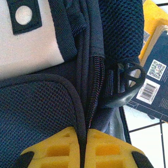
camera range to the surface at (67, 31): 4.1 in
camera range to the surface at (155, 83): 8.7 in
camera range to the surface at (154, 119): 10.2 in
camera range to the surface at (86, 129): 3.5 in
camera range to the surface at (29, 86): 4.1 in
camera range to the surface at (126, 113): 9.6 in
